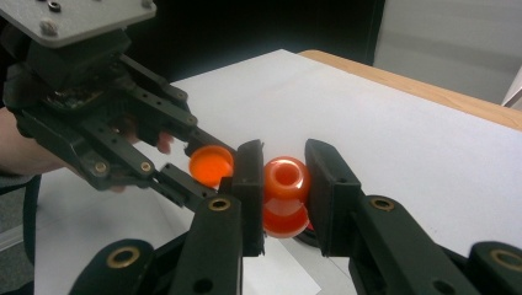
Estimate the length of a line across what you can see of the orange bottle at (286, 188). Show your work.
Physical span ≈ 3.0 cm
Endpoints: (285, 238), (288, 157)
Span in pixels = √((288 − 285)² + (238 − 157)²) = 81 px
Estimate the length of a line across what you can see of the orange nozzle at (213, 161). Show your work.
Physical span ≈ 2.5 cm
Endpoints: (195, 177), (227, 151)
Span in pixels = √((227 − 195)² + (177 − 151)²) = 41 px
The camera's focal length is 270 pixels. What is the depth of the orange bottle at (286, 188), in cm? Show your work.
Distance = focal length × physical span ÷ span in pixels = 270 × 3.0 ÷ 81 = 10.0 cm
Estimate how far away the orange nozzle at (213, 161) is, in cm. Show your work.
Distance = focal length × physical span ÷ span in pixels = 270 × 2.5 ÷ 41 = 16.5 cm
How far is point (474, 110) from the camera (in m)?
0.399
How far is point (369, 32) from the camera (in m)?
1.439
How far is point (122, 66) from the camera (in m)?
0.170
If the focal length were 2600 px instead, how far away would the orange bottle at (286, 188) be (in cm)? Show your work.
Distance = focal length × physical span ÷ span in pixels = 2600 × 3.0 ÷ 81 = 96.3 cm
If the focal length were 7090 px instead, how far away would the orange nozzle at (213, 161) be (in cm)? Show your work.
Distance = focal length × physical span ÷ span in pixels = 7090 × 2.5 ÷ 41 = 432.3 cm
